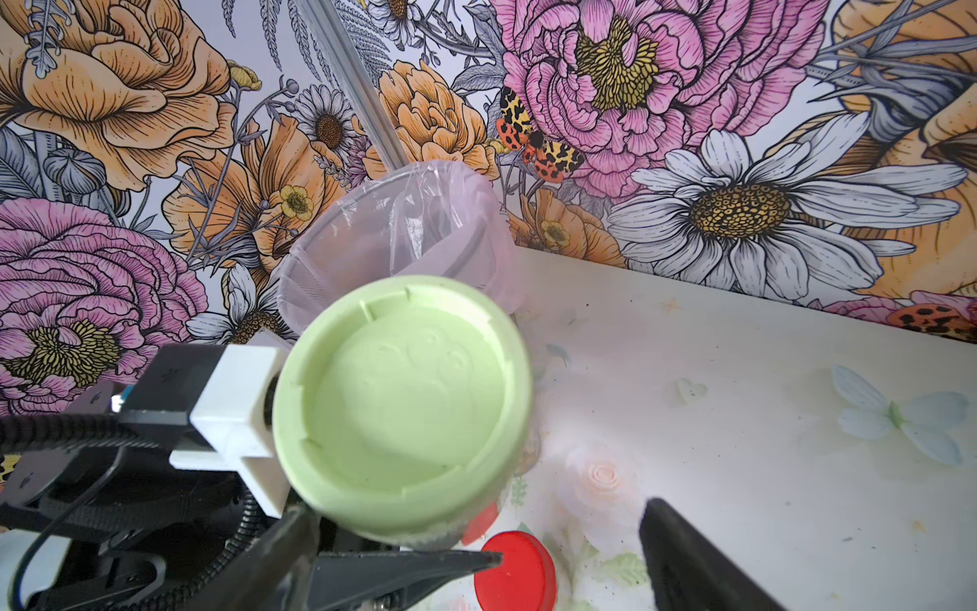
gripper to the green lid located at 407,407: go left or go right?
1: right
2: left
2: left
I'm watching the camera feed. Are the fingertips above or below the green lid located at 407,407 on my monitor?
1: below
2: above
1: below
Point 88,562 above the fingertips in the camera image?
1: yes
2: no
2: no
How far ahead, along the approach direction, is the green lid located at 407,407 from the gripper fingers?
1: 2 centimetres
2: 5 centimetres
1: 2 centimetres
